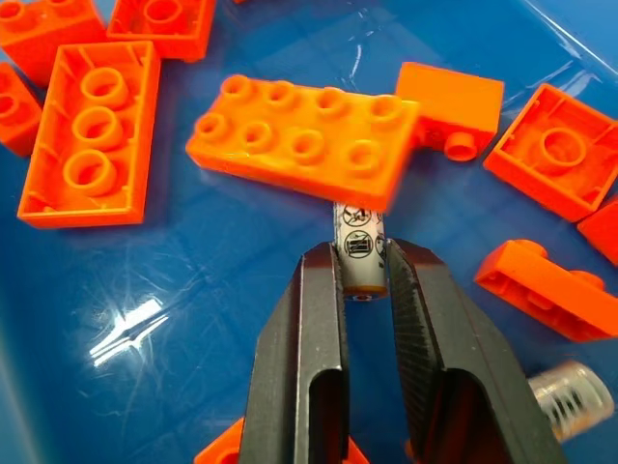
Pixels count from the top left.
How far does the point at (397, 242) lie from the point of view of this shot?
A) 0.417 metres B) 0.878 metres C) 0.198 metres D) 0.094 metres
D) 0.094 metres

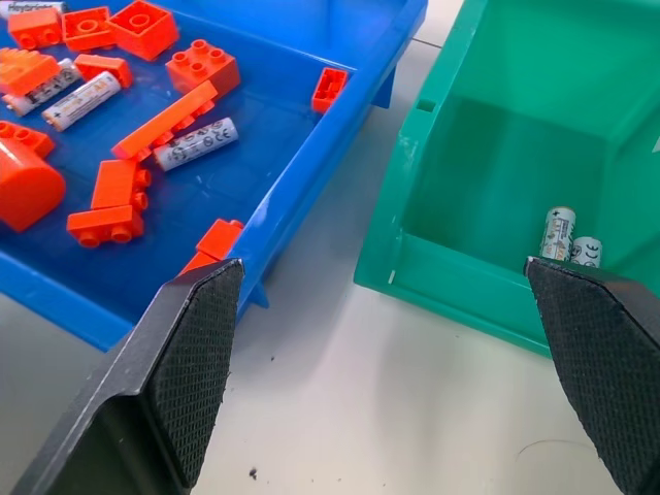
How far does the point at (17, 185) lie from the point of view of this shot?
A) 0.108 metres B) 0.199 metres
B) 0.199 metres

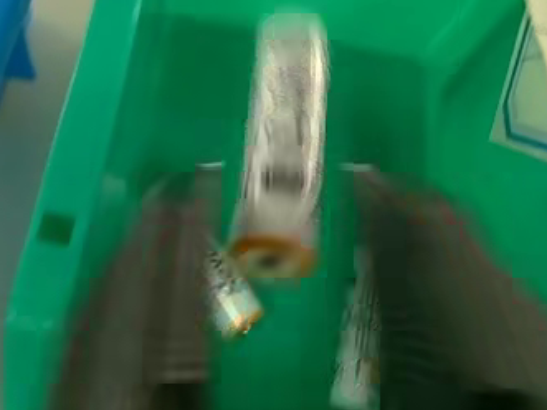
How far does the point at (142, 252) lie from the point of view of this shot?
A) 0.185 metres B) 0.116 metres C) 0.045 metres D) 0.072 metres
D) 0.072 metres

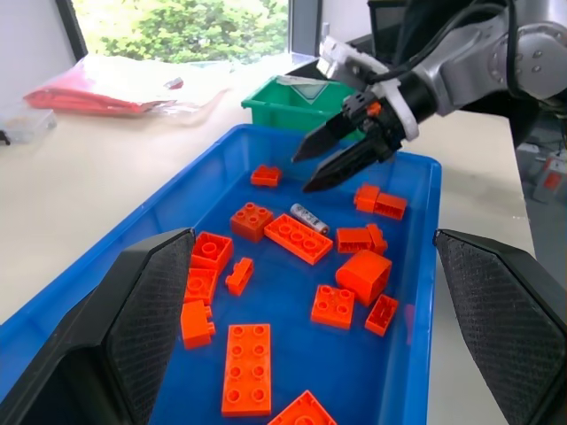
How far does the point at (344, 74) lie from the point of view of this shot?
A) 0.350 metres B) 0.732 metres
A) 0.350 metres

